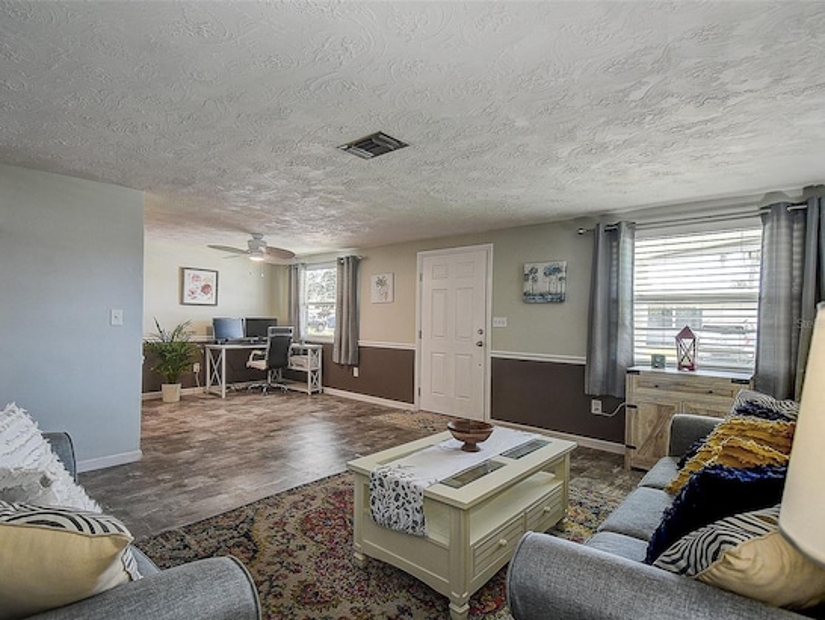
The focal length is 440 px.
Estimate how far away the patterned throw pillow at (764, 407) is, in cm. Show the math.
Edge pixels: (733, 401), (799, 409)
Real span ≈ 31.4 cm
Apparent span = √((799 − 733)² + (409 − 401)²) = 66 px
Distance from the camera = focal length × real span ÷ apparent span = 440 × 31.4 ÷ 66 = 209.3 cm
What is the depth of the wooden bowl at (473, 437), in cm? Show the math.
Edge pixels: (446, 427), (493, 427)
Real span ≈ 25.1 cm
Apparent span = 493 − 446 = 47 px
Distance from the camera = focal length × real span ÷ apparent span = 440 × 25.1 ÷ 47 = 235.0 cm
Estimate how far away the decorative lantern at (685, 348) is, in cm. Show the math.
Edge pixels: (686, 325), (687, 371)
Real span ≈ 37.3 cm
Apparent span = √((687 − 686)² + (371 − 325)²) = 46 px
Distance from the camera = focal length × real span ÷ apparent span = 440 × 37.3 ÷ 46 = 356.8 cm
